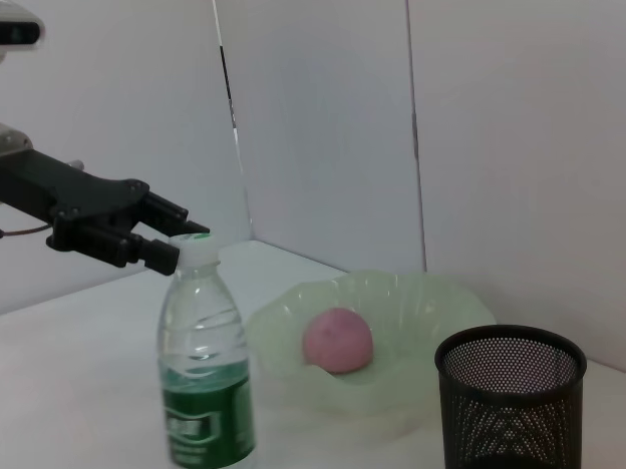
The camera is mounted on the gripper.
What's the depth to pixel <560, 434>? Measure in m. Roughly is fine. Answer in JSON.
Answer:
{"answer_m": 0.32}
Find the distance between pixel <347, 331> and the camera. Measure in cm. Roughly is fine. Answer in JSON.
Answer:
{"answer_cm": 55}
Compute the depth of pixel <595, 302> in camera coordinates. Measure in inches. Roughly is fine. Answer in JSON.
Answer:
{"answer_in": 20}
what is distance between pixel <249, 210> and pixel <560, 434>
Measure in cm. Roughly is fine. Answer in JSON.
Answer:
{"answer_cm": 71}
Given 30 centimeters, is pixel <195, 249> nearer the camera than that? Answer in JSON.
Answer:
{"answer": false}
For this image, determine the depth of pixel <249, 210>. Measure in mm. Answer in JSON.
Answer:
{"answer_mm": 981}
